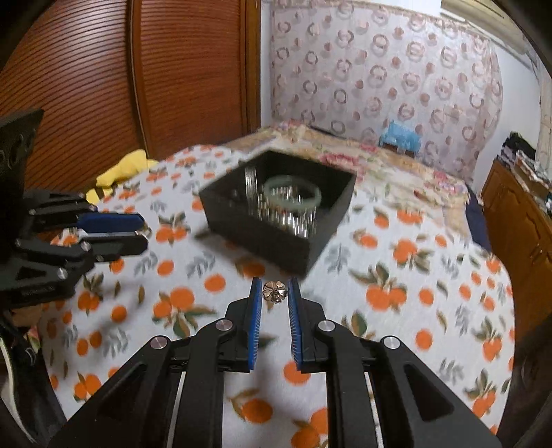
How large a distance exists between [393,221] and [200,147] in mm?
416

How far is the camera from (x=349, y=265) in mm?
207

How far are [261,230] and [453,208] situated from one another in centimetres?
109.0

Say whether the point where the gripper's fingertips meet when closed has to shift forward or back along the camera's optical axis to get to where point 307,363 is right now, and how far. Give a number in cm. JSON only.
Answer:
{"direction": "back", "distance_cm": 6.4}

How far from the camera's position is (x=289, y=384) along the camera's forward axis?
0.421ft

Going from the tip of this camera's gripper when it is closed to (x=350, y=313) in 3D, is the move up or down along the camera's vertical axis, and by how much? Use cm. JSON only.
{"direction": "down", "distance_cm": 3.5}

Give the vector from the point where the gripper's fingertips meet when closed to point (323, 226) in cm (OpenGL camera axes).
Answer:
(3.9, 4.1, -4.3)

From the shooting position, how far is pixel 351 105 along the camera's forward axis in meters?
1.65

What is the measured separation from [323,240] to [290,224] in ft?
0.13

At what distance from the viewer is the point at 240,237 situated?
0.21m

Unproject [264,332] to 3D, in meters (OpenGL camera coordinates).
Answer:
(-0.008, -0.082, -0.160)

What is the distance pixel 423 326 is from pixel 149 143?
105.7 centimetres

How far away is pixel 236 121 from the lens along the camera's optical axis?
1212 mm

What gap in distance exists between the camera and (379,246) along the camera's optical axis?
8.78 inches

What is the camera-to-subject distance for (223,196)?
0.787 ft

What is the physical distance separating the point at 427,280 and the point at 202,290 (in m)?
0.24

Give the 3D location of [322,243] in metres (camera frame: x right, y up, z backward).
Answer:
(0.044, -0.010, -0.194)

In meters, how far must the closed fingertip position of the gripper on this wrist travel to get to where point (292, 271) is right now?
0.07

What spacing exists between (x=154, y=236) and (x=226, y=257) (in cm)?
10.7

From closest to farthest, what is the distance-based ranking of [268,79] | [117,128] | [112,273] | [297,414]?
1. [297,414]
2. [112,273]
3. [117,128]
4. [268,79]

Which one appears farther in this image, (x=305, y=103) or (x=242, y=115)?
(x=305, y=103)

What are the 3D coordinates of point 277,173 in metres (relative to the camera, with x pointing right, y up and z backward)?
(0.004, 0.082, -0.288)

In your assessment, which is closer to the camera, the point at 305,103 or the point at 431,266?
the point at 431,266

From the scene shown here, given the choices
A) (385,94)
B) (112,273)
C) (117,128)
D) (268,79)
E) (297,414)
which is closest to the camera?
(297,414)

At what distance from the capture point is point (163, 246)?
0.747 ft

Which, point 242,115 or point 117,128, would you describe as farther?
point 242,115

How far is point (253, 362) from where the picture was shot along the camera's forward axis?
0.222 feet
